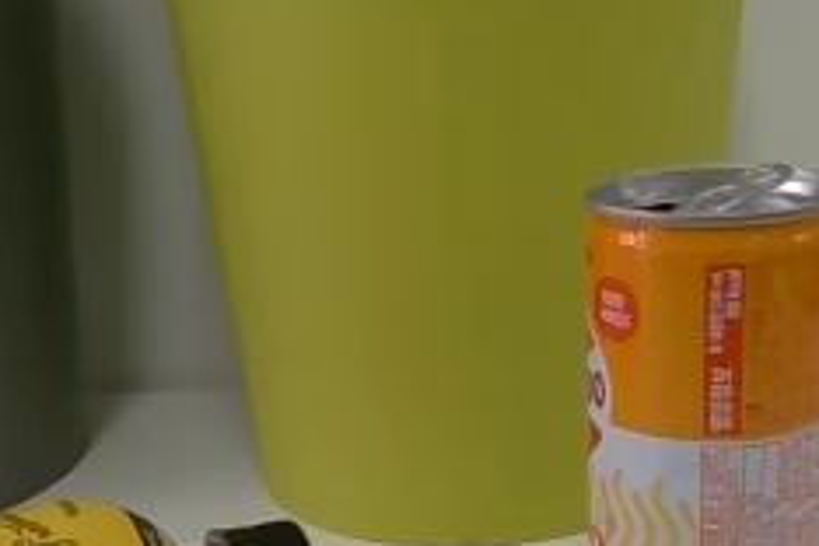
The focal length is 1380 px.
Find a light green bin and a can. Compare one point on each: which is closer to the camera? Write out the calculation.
Light green bin: pixel (400, 43), depth ≈ 38.5 cm
Can: pixel (715, 334), depth ≈ 26.4 cm
Compare the depths: 26.4 < 38.5
Answer: can
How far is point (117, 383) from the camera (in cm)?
63.9
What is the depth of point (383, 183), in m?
0.405
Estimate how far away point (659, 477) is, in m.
0.281
